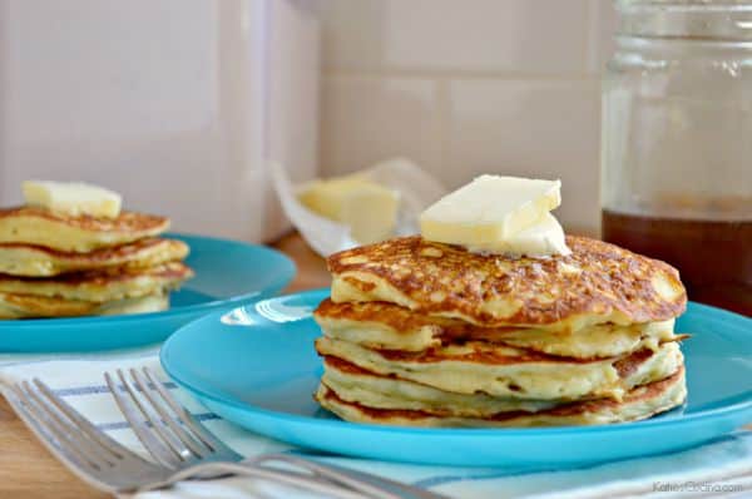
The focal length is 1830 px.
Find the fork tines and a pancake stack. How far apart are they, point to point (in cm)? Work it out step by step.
Fork tines: at (161, 420), depth ≈ 54.2 cm
Pancake stack: at (500, 336), depth ≈ 51.9 cm
Difference in the image plane ≈ 10.2 cm
Depth difference = 54.2 − 51.9 = 2.3 cm
Straight-line distance = √(difference in the image plane² + depth difference²) = √(10.2² + 2.3²) = 10.5 cm
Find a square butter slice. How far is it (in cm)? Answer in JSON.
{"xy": [489, 211], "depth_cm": 55.5}
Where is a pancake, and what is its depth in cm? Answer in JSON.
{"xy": [511, 369], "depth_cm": 51.4}
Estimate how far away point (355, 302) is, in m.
0.54
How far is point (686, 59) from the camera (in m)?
0.72
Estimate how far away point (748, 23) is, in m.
0.71
